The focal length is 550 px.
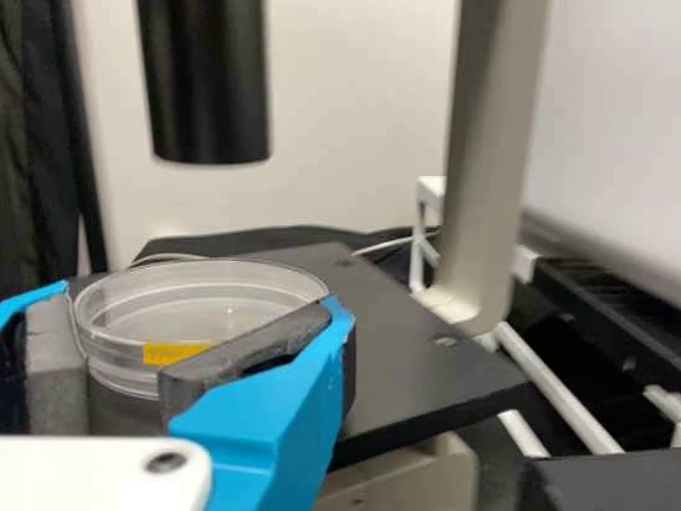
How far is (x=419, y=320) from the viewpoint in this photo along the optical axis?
0.255 metres

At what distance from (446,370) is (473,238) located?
8.1 centimetres

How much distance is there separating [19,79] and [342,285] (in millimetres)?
828

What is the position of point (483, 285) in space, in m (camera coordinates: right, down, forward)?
(0.071, 0.015, 0.273)

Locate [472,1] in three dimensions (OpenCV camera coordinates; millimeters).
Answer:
(60, -116, 254)

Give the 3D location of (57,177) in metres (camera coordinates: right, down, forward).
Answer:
(-0.470, -0.129, 0.937)

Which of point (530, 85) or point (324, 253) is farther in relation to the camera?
point (324, 253)

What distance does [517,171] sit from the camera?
26.1 centimetres

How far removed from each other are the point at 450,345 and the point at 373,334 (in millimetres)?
34

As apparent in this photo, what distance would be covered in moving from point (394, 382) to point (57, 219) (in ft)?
2.986

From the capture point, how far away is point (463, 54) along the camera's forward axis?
0.858 feet

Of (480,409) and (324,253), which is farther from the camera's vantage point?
(324,253)

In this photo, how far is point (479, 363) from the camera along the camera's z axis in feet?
0.722

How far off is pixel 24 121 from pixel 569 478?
965mm

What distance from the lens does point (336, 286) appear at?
11.54 inches

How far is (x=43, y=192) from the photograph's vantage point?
93.6 cm

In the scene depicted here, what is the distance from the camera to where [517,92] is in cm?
24.9

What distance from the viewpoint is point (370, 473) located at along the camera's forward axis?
0.778 feet

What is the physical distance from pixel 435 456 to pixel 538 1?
204 millimetres

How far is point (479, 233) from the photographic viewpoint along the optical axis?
0.884 feet
